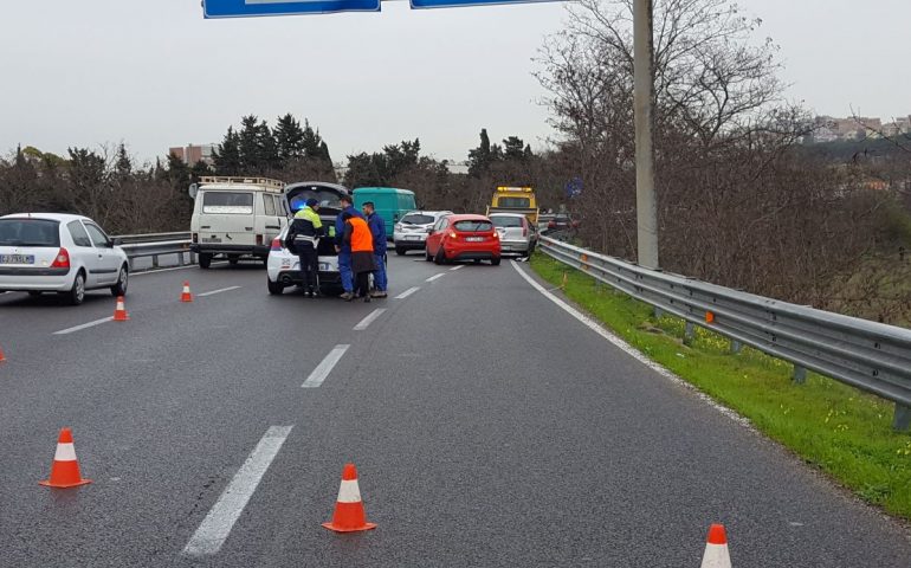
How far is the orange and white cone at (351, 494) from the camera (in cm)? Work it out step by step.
Opposite edges: (349, 462), (349, 532)
Real span ≈ 34.8 cm
Span in the image = 532 − 462 = 70 px
Focal length ≈ 990 px
Distance from the camera = focal length × real span ÷ span in the image = 990 × 34.8 ÷ 70 = 492.2 cm
